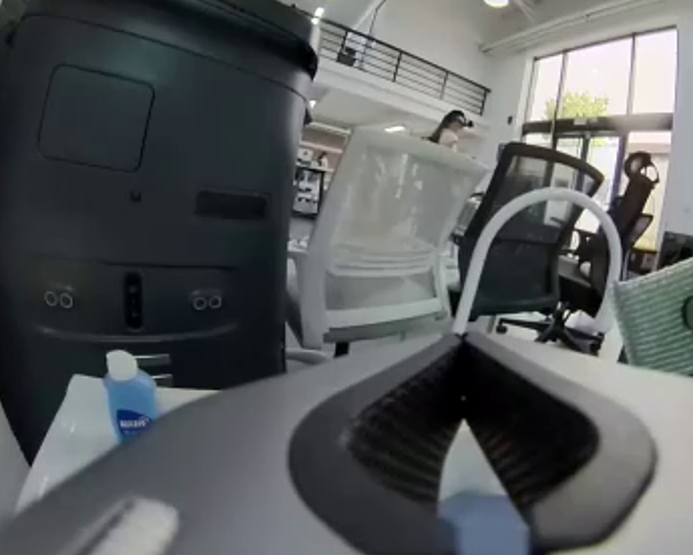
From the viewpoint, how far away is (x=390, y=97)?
16.426 ft

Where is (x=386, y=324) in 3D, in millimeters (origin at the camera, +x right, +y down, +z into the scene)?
(103, 128, 834)

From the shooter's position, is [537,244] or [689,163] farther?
[689,163]

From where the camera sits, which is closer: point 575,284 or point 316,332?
point 316,332

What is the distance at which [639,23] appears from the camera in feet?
6.68

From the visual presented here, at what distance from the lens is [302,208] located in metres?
4.29

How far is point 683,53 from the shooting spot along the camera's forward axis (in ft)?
5.38

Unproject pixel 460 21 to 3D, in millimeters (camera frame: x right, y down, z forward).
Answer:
(2064, -5294, 4477)

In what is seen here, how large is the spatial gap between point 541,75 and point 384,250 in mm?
6469

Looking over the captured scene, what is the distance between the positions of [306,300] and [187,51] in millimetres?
543

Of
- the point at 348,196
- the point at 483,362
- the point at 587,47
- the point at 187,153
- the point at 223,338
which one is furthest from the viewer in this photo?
the point at 587,47

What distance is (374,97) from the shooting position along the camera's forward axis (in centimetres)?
493.8

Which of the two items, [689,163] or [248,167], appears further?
[689,163]

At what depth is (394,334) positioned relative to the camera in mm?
870

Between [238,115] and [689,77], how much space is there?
5.38 meters

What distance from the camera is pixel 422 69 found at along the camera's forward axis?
4.99 meters

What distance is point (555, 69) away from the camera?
3974mm

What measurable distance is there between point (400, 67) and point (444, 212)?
18.542ft

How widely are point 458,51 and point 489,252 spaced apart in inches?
250.05

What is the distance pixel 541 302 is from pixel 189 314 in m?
1.06

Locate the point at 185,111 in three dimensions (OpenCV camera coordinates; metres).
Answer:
(-0.247, -0.218, 0.398)

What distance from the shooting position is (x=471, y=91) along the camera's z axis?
536.6cm

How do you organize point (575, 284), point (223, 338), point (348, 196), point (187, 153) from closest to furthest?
point (187, 153)
point (223, 338)
point (348, 196)
point (575, 284)
